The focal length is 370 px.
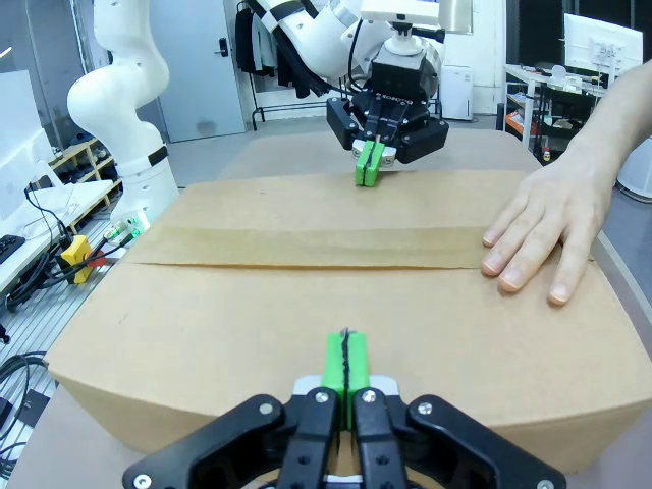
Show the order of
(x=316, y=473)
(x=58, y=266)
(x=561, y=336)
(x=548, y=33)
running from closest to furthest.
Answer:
(x=316, y=473) → (x=561, y=336) → (x=58, y=266) → (x=548, y=33)

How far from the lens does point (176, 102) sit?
11.763 ft

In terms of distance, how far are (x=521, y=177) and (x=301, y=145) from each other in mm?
511

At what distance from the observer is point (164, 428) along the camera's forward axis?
0.162 metres

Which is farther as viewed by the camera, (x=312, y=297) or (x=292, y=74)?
(x=292, y=74)

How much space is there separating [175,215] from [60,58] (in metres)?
3.491

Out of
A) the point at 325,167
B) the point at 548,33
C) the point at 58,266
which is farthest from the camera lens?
the point at 548,33

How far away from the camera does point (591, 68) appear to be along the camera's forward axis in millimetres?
1890

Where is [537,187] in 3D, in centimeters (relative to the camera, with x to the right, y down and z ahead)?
(14.7, -4.6, 22.2)

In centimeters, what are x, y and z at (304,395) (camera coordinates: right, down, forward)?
(-0.7, 4.5, 11.0)

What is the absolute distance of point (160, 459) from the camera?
0.078m

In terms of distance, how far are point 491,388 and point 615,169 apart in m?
0.216

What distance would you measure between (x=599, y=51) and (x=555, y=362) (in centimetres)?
290.2

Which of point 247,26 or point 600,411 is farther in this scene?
point 247,26

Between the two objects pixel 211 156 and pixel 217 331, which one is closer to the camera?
pixel 217 331

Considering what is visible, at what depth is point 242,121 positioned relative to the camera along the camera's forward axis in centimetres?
370.5

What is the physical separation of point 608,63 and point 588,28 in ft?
0.989

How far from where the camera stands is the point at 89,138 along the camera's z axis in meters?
2.557

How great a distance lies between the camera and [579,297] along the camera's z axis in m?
0.169

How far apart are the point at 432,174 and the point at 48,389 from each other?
2.085 feet

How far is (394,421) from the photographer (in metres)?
0.098

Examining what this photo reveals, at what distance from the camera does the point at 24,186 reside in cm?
72.1

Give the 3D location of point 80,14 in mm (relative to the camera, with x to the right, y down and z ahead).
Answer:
(-2339, -2282, 2341)
